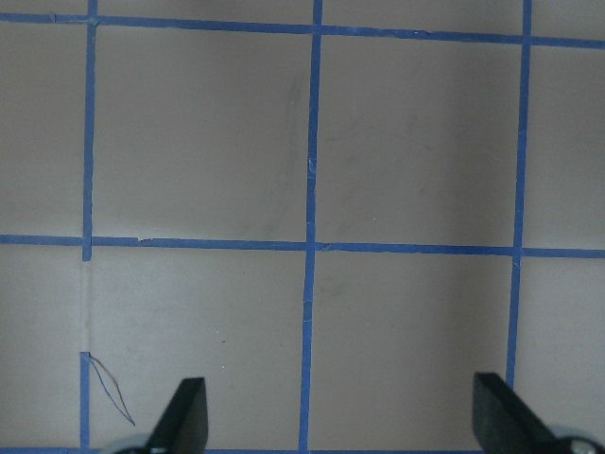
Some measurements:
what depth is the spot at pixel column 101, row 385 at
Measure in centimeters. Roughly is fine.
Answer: 49
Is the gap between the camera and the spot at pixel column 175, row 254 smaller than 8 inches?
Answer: No
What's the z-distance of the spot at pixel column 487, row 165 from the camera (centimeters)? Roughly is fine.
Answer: 50
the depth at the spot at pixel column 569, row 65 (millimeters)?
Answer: 494
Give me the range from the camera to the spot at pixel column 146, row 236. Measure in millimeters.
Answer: 486
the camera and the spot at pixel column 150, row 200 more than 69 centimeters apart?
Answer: No
